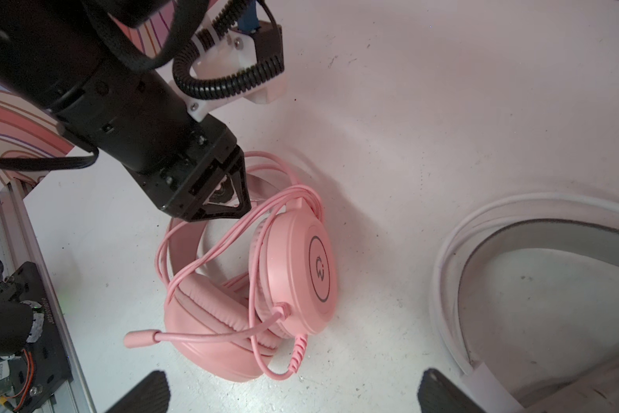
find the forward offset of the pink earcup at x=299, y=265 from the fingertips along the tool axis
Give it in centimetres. The pink earcup at x=299, y=265: 9.4 centimetres.
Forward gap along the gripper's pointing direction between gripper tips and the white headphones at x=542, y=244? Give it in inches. 5.1 inches along the approach axis.
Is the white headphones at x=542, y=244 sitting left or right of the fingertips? Confirmed: right.
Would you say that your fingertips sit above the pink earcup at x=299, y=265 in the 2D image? No.
